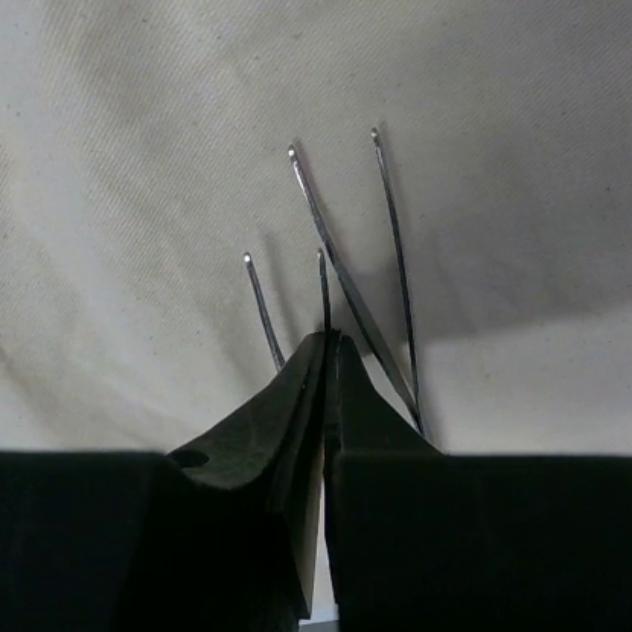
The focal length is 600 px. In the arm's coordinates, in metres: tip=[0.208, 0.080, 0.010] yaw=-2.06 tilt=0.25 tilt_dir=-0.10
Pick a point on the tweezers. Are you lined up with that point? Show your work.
Tweezers: pixel (344, 274)
Where the gripper would land: (330, 344)
Gap right in the image ~ 0.004 m
Gap up in the image ~ 0.022 m
Image right, in the arm's axes = (cos(yaw), sin(yaw)) = (cos(-2.06), sin(-2.06)) = (-0.470, -0.883)
Image up, in the arm's axes = (-sin(yaw), cos(yaw)) = (0.883, -0.470)
Move = gap right * image right + gap up * image up = 0.004 * (-0.470, -0.883) + 0.022 * (0.883, -0.470) = (0.018, -0.014) m
New position = tip + move = (0.208, 0.080) + (0.018, -0.014) = (0.226, 0.066) m
Length of the move = sqrt(0.018**2 + (-0.014)**2) = 0.023 m
Lined up (within 0.02 m)? 0.023 >= 0.02, so no
